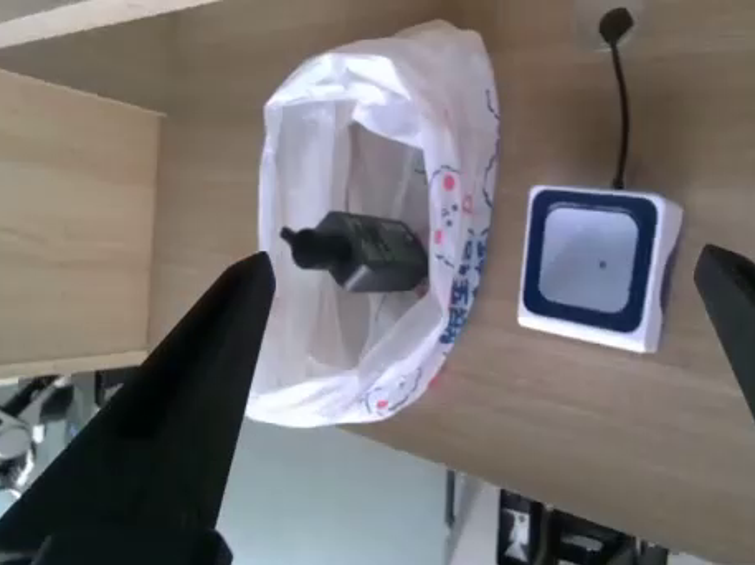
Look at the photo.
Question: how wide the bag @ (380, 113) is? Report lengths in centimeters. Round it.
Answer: 21 centimeters

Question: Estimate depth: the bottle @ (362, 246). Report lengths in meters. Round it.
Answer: 0.43 meters

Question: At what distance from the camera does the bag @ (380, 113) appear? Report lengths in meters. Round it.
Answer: 0.41 meters

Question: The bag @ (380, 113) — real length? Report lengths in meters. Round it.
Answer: 0.31 meters

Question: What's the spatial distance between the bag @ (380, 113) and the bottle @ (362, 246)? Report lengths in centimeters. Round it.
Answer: 10 centimeters

